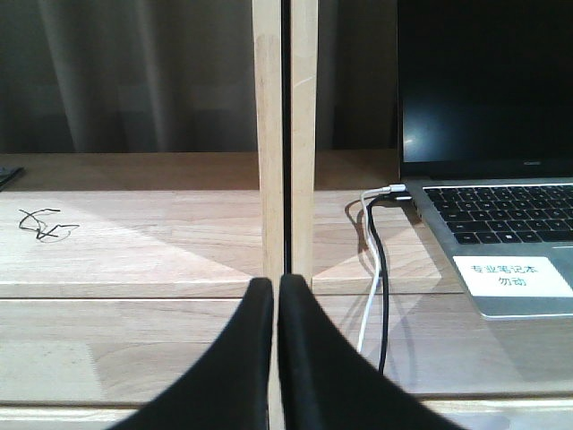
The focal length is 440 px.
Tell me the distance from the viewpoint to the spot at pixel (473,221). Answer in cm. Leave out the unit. 44.0
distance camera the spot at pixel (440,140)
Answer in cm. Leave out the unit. 52.6
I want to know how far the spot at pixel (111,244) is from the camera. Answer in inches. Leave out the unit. 17.3
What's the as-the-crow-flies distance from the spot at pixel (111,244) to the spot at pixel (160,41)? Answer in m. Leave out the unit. 0.367
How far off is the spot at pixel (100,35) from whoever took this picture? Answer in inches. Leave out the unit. 26.4
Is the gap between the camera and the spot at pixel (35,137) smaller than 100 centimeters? Yep
